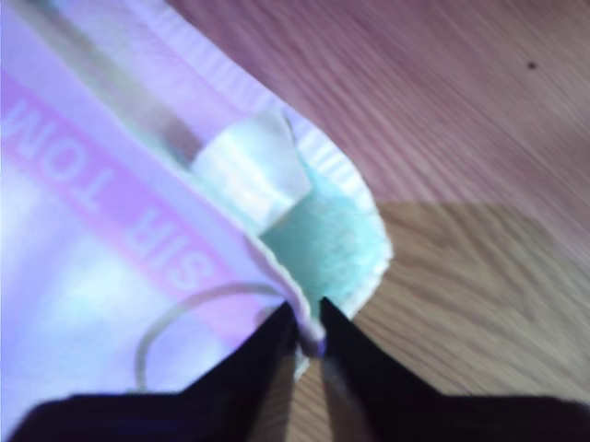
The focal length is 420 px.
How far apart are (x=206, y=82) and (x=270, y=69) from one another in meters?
0.03

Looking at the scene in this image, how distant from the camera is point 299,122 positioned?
16.7 centimetres

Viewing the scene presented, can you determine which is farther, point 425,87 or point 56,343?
point 425,87

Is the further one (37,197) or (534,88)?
(534,88)

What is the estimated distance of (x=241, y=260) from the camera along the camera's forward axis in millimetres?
147

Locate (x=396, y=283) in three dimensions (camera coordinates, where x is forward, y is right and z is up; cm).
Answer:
(16.5, 3.8, -2.4)

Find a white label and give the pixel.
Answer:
(253,170)

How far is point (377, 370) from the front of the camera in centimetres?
8.6

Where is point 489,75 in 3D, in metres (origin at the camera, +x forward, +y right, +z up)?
(0.180, 0.080, 0.064)

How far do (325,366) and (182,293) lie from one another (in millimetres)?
62

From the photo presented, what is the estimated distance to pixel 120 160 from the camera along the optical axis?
0.15 m

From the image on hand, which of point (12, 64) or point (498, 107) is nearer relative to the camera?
point (12, 64)

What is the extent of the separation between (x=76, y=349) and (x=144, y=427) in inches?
4.40

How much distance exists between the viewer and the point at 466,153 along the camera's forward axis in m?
0.17

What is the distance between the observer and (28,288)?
0.14m

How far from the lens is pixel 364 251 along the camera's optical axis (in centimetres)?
15.8

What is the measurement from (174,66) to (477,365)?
0.17m

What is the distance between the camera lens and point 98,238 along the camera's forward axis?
14.7 cm
